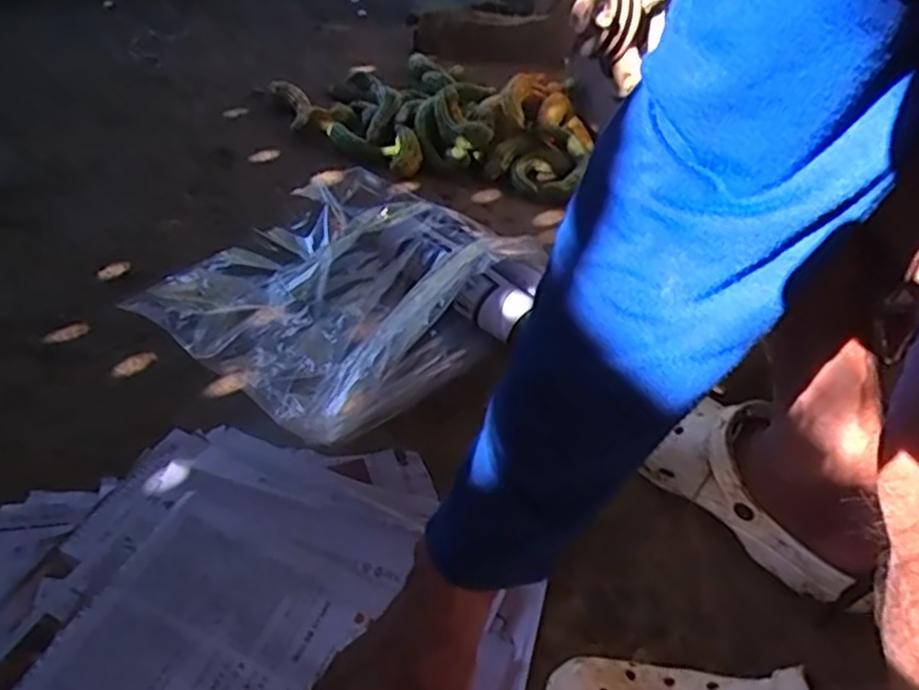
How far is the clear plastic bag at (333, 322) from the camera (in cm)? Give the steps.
Endpoints: (123, 308), (543, 254)
Physical span ≈ 43.5 cm
Span in pixels = √((543 - 123)² + (308 - 254)²) = 423 px
Focal length ≈ 700 px
Depth = focal length × physical span / span in pixels = 700 × 43.5 / 423 = 72.0 cm
